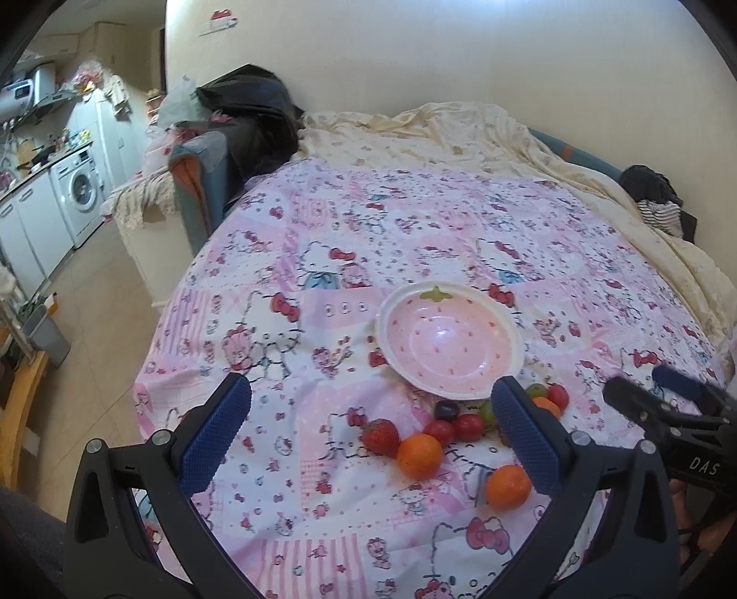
(1) Distance of pixel column 482, row 230 from the lens?
1. 56.8 cm
2. 17.4 cm
3. 25.8 cm
4. 38.3 cm
Solution: 1.
(2) Distance of pixel column 469, row 486 from the lens?
1. 12.6 cm
2. 31.5 cm
3. 19.9 cm
4. 8.0 cm
Solution: 3.
(3) Distance of pixel column 198, row 127 from the lens?
1. 25.4 cm
2. 55.8 cm
Solution: 2.
(4) Distance of pixel column 253, row 154 from the lens?
1. 82.1 cm
2. 143.6 cm
3. 251.1 cm
4. 439.1 cm
Solution: 1.
